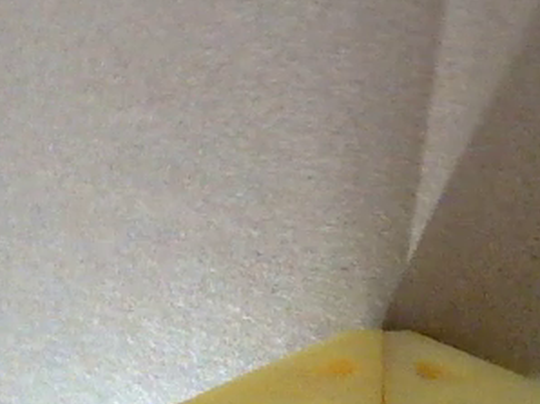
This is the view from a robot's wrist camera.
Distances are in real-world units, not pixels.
Prompt: how far the spot at pixel (511, 198) from the spot at pixel (392, 98)
Response: About 1.8 cm

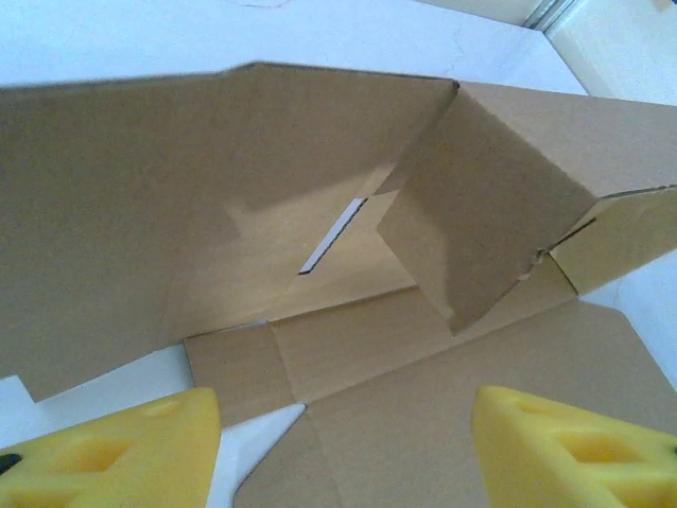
Prompt: how far the spot at pixel (273, 136) from the spot at pixel (346, 471)
Response: About 17.7 cm

